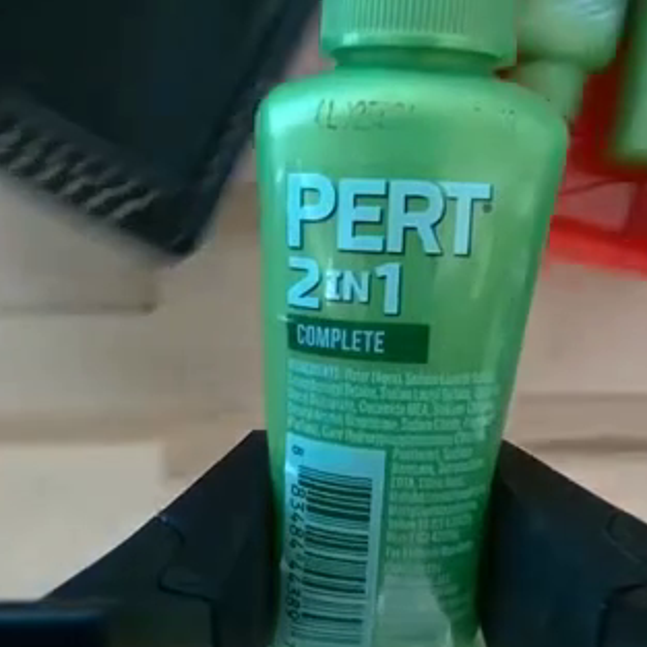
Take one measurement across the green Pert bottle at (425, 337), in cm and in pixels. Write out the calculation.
Real span ~ 3.0 cm
Edges: (263, 337), (521, 337)
Span in the image = 521 - 263 = 258 px
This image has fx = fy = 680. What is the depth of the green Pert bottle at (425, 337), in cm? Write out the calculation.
Distance = focal length * real span / span in the image = 680 * 3.0 / 258 = 7.9 cm
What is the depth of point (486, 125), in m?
0.068
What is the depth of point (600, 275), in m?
0.231
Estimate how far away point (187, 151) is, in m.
0.210
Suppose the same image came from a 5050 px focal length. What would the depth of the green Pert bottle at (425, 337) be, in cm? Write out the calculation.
Distance = focal length * real span / span in the image = 5050 * 3.0 / 258 = 58.7 cm
